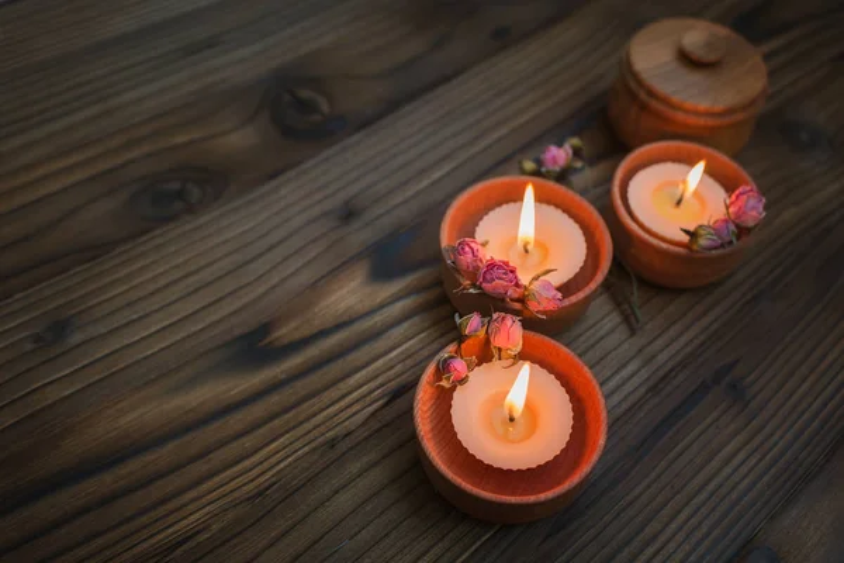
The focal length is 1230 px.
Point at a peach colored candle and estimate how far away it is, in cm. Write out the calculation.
Position in the image: (512, 414)
Edge pixels: (452, 403), (570, 427)
Size in pixels = √((570 − 452)² + (427 − 403)²) = 120 px
Actual size ≈ 4.2 cm
Depth = focal length × actual size / size in pixels = 1230 × 4.2 / 120 = 43.0 cm
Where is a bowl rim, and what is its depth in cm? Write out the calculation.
Position in the image: (511, 498)
Edge pixels: (418, 439), (606, 431)
Size in pixels = √((606 − 418)² + (439 − 431)²) = 188 px
Actual size ≈ 6.1 cm
Depth = focal length × actual size / size in pixels = 1230 × 6.1 / 188 = 39.9 cm
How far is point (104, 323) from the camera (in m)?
0.457
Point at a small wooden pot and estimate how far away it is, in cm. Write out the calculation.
Position in the image: (505, 483)
Edge pixels: (425, 472), (605, 410)
Size in pixels = √((605 − 425)² + (472 − 410)²) = 190 px
Actual size ≈ 6.5 cm
Depth = focal length × actual size / size in pixels = 1230 × 6.5 / 190 = 42.1 cm
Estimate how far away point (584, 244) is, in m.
0.468
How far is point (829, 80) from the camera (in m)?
0.555
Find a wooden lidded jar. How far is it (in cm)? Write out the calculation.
Position in the image: (688, 86)
Edge pixels: (611, 90), (767, 82)
Size in pixels = √((767 − 611)² + (90 − 82)²) = 156 px
Actual size ≈ 6.3 cm
Depth = focal length × actual size / size in pixels = 1230 × 6.3 / 156 = 49.7 cm
